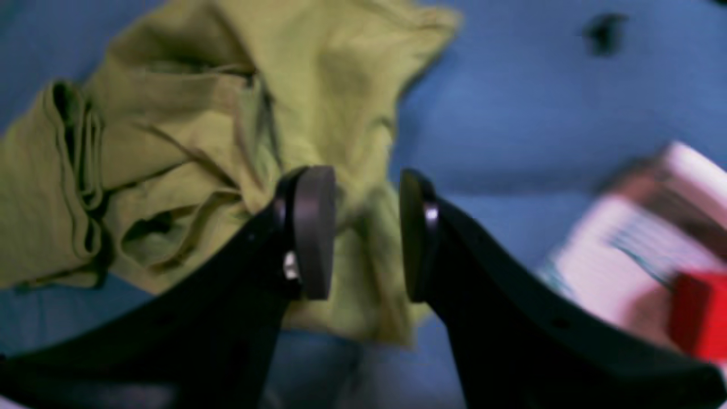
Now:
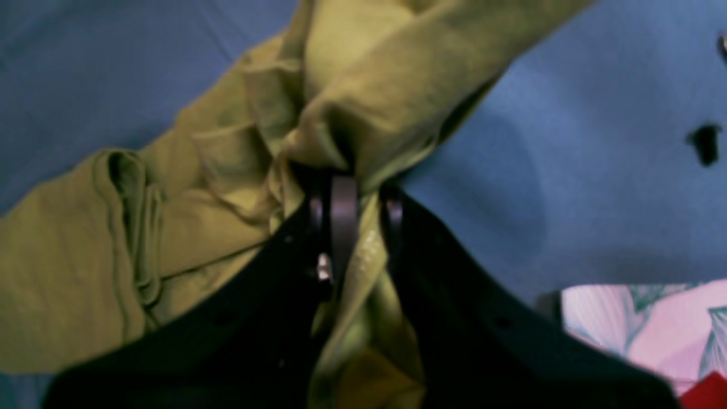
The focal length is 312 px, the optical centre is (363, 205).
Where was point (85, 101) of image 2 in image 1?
[72, 40]
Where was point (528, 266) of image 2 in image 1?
[443, 163]
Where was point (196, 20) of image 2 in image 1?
out of view
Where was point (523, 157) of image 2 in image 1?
[441, 66]
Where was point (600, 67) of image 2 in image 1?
out of view
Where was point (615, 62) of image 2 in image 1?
out of view
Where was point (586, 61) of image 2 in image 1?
out of view
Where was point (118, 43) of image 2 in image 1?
out of view
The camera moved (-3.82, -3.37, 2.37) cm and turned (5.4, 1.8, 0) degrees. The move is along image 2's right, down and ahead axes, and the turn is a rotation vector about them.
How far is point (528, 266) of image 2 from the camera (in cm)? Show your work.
Same point in image 1: (443, 163)
Lens distortion: small
Corrected for the turn = (443, 163) rotated by (-5.4, -1.8, 0) degrees = (432, 193)
Disparity in x = 432 − 528 = -96 px
Pixels from centre = 432 − 363 = 69 px
Depth = (focal length × move right − pixels from centre × move ahead) ÷ disparity = (312 × (-3.82) − 69 × 2.37) ÷ (-96) = (-1191.84 − 163.53) ÷ (-96) = -1355.37 ÷ (-96) = 14.1 cm
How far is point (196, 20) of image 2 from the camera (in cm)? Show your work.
Same point in image 1: out of view, so can't triangulate
Estimated depth ≈ 20.3 cm
